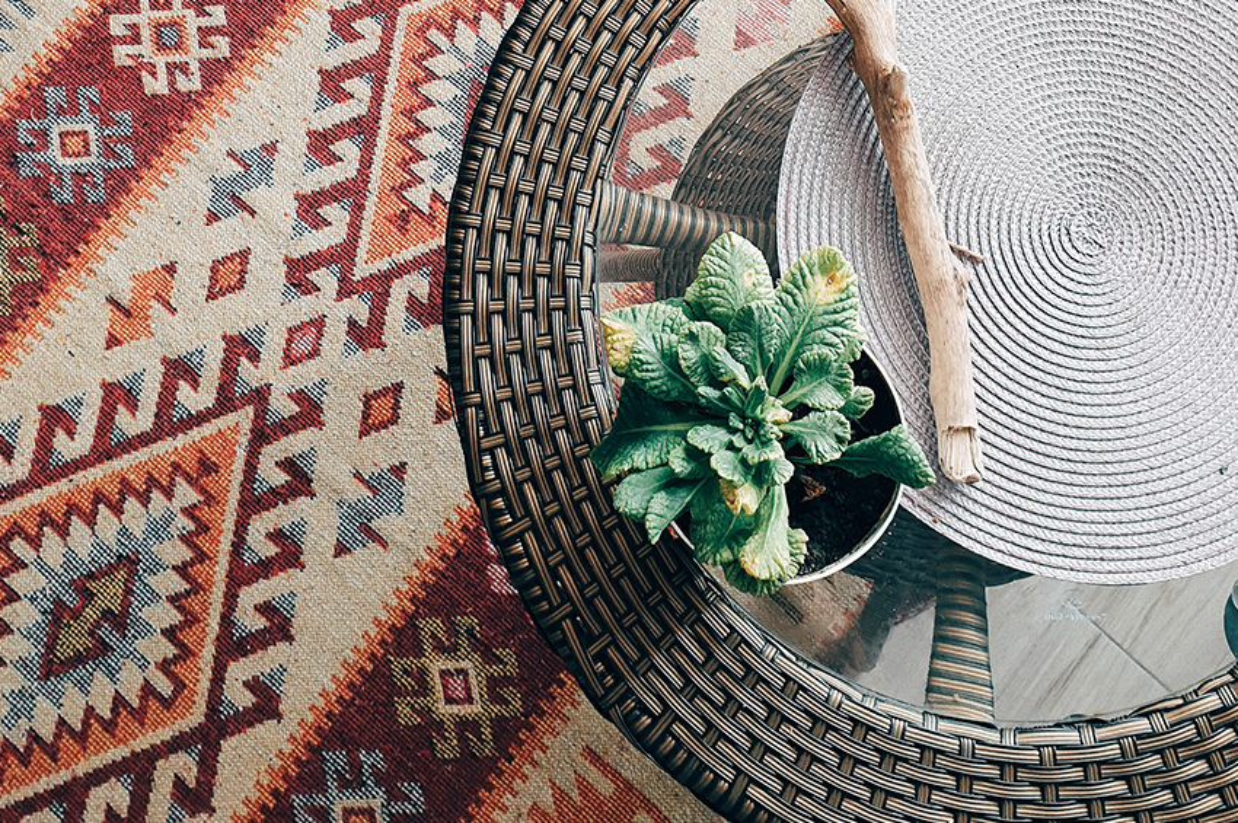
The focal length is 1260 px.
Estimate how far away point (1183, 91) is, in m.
0.75
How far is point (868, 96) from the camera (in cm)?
74.2
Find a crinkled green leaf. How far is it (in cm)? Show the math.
Position in the image: (817, 312)
Endpoints: (778, 392), (833, 249)
Apparent size = sqrt((833 - 778)^2 + (392 - 249)^2) = 153 px
True size ≈ 7.7 cm
Depth = focal length * true size / apparent size = 1260 * 7.7 / 153 = 63.4 cm
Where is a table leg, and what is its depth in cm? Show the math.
Position in the image: (960, 641)
Endpoints: (959, 546), (961, 718)
Apparent size = sqrt((961 - 959)^2 + (718 - 546)^2) = 172 px
True size ≈ 10.3 cm
Depth = focal length * true size / apparent size = 1260 * 10.3 / 172 = 75.5 cm
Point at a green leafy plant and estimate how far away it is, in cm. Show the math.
Position in the image: (742, 405)
Endpoints: (707, 562), (806, 254)
Apparent size = sqrt((806 - 707)^2 + (562 - 254)^2) = 324 px
True size ≈ 16.3 cm
Depth = focal length * true size / apparent size = 1260 * 16.3 / 324 = 63.4 cm
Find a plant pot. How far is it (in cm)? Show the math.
Position in the image: (842, 493)
Endpoints: (793, 583), (895, 396)
Apparent size = sqrt((895 - 793)^2 + (583 - 396)^2) = 213 px
True size ≈ 11.9 cm
Depth = focal length * true size / apparent size = 1260 * 11.9 / 213 = 70.4 cm
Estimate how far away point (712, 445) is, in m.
0.62
